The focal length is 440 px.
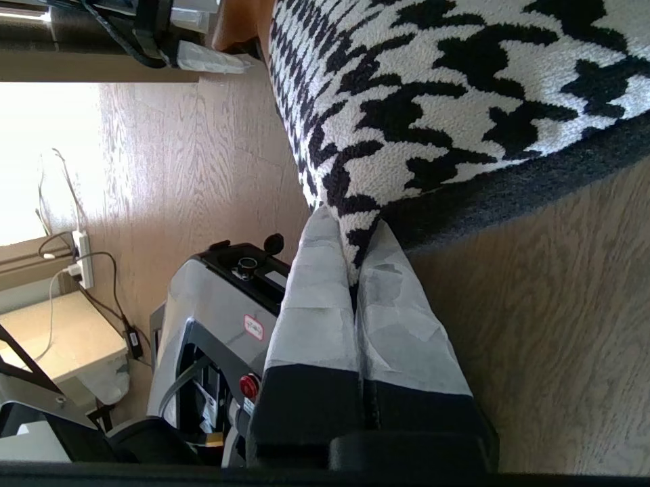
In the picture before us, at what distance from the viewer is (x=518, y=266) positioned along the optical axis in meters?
0.538

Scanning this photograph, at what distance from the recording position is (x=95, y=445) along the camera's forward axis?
433mm

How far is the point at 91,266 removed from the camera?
4.921ft

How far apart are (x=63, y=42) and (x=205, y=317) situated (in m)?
0.496

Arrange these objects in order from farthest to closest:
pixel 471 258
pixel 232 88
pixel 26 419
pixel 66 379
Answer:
1. pixel 66 379
2. pixel 232 88
3. pixel 471 258
4. pixel 26 419

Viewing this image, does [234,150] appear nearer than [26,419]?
No

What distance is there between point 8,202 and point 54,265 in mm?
789

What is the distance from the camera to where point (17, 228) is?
1.995 m

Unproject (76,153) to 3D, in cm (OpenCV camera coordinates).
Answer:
(-79.8, -29.1, 135.8)

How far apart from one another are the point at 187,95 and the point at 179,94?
3.1 cm

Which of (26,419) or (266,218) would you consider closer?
(26,419)

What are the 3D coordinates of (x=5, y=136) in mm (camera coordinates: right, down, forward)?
(-1401, -470, 1830)

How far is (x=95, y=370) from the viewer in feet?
4.687

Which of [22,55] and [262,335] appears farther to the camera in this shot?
[22,55]

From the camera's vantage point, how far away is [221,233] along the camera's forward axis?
0.929m

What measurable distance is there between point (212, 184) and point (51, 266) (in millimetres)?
998

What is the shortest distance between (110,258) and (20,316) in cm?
44.8

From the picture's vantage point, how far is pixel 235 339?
20.55 inches

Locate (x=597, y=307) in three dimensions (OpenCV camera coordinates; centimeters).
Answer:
(29.9, 7.0, 49.2)

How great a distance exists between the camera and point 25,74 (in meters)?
0.631

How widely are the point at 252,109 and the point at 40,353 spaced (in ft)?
3.865

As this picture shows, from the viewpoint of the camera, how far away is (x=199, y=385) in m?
0.696

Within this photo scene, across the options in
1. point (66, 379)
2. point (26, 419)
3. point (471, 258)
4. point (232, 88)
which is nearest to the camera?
point (26, 419)
